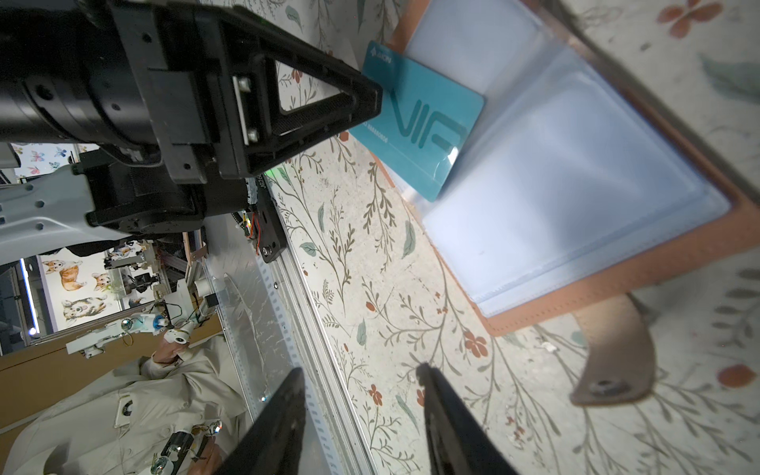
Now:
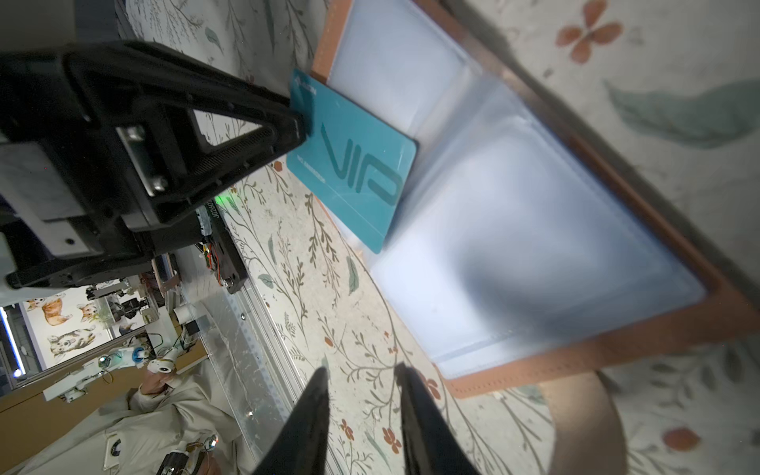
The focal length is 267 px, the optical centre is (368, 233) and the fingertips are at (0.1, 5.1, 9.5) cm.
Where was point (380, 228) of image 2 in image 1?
[438, 177]
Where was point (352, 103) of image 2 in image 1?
[425, 68]
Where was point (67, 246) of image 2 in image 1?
[184, 170]
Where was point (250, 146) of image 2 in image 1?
[329, 114]
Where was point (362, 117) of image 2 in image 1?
[434, 79]
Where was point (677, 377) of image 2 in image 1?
[739, 317]
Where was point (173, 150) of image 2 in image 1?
[266, 107]
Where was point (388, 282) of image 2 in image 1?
[438, 231]
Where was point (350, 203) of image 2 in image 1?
[411, 158]
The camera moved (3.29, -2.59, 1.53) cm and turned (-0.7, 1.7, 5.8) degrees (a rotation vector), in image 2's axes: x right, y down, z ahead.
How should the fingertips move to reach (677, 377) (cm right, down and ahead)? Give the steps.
Match in image 1: (739, 317)
Lens distortion: small
Corrected for the turn = (739, 317) rotated by (0.7, -1.7, -5.8) degrees = (722, 274)
Disparity in y = 274 - 377 = -103 px
Pixels from centre = 274 - 233 = 41 px
Depth = (focal length * move down - pixels from centre * move ahead) / disparity = (267 * (-2.59) - 41 * 1.53) / (-103) = (-691.53 - 62.73) / (-103) = -754.26 / (-103) = 7.3 cm
Right of the camera ≈ 8.5 cm
Down from the camera ≈ 3.7 cm
From the fingertips = (right, down, depth) - fingertips = (8.5, 3.7, 7.3) - (0.1, 5.1, 9.5) = (8.4, -1.4, -2.2) cm
Would the fingertips close on that exact spot? no
